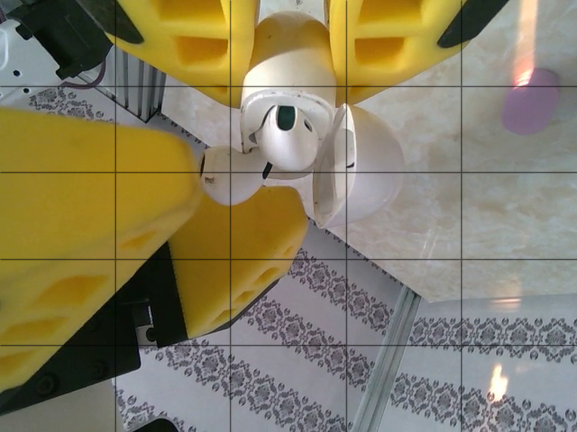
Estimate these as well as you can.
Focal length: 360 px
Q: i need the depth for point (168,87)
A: 59.3 cm
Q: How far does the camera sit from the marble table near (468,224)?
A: 52.6 cm
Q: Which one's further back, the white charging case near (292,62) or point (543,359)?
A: point (543,359)
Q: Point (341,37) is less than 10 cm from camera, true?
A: yes
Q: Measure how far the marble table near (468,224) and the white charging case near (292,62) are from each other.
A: 52.8 cm
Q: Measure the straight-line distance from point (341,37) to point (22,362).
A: 8.9 cm
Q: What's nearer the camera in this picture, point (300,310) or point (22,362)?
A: point (22,362)
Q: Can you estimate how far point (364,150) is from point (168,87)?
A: 60.4 cm
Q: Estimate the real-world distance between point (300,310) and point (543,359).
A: 43.4 cm
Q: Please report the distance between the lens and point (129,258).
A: 6.6 cm
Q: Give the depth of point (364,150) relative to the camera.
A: 7.0 cm
